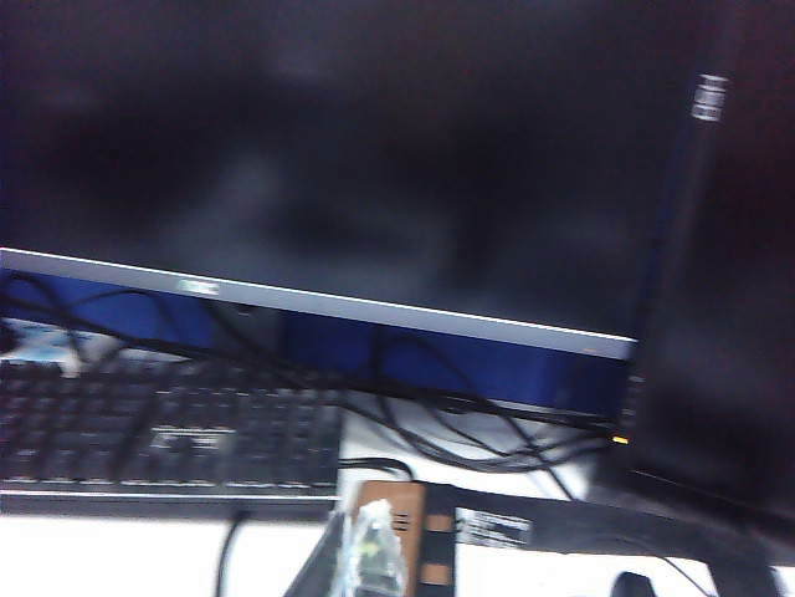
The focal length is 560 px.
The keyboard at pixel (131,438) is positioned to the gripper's left.
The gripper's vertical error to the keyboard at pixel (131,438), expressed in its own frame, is 212 millimeters down.
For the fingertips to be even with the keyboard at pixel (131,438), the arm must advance 222 millimeters.
